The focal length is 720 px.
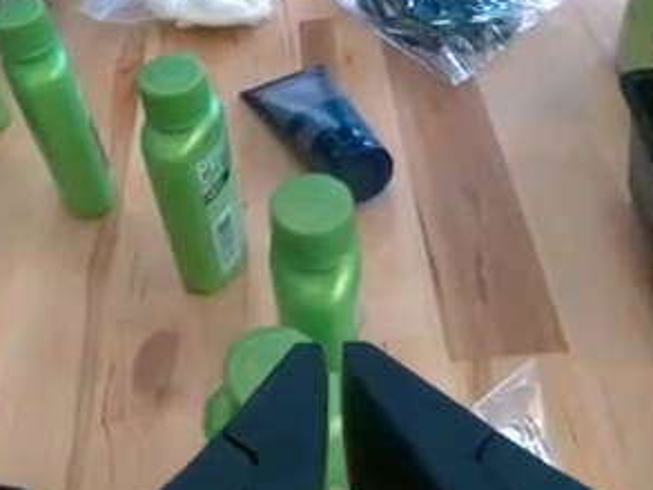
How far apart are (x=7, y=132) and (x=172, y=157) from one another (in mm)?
174

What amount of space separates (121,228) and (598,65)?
24.9cm

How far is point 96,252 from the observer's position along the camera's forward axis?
30.8 centimetres

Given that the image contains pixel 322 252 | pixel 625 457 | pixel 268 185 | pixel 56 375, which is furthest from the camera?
pixel 268 185

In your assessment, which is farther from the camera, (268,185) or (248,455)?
(268,185)

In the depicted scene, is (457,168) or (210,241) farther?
(457,168)

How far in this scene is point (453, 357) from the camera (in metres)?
0.27

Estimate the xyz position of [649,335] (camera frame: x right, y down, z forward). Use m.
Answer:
(0.117, 0.033, 0.272)

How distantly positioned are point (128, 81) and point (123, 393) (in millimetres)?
191

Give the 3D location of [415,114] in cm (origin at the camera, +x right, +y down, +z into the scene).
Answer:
(4.3, -6.4, 35.6)

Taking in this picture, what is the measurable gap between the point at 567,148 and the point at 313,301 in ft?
0.63

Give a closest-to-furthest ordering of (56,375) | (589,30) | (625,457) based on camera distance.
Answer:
(625,457)
(56,375)
(589,30)

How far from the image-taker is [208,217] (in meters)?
0.26

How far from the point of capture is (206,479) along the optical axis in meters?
0.06

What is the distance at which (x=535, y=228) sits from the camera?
1.004ft

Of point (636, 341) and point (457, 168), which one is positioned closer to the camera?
point (636, 341)

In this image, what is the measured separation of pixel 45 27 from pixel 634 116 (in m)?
0.22

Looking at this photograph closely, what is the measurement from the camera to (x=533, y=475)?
0.218 ft

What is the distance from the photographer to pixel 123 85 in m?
0.38

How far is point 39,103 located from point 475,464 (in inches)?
9.91

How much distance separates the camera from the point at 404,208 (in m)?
0.32

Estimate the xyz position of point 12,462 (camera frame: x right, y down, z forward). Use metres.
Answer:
(-0.111, 0.077, 0.247)

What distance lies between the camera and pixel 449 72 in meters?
0.37
